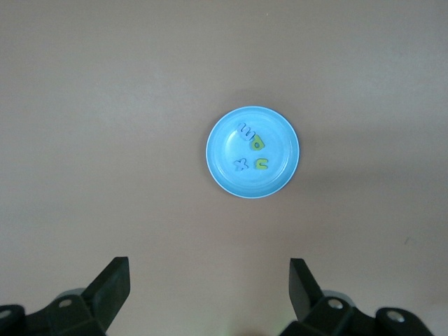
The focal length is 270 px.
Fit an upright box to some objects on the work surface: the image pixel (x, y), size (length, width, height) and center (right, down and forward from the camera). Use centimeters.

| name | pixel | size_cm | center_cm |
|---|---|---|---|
| blue plate | [252, 152] | [19.5, 19.3, 2.0] | [6.2, -3.3, 59.8] |

